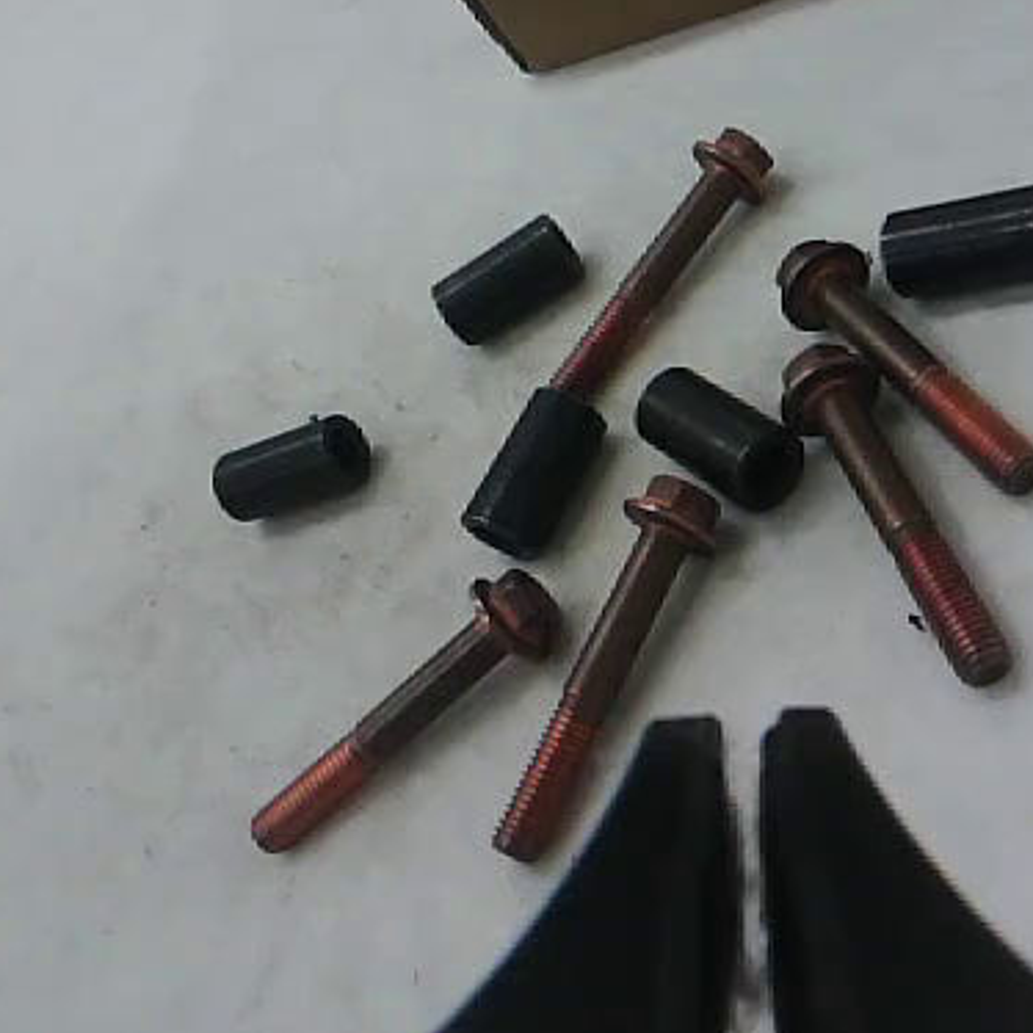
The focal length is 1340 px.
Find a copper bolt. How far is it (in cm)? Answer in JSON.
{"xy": [515, 617], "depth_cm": 26.4}
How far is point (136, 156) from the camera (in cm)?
49.0
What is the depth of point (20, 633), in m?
0.357
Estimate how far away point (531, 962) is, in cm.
8.1
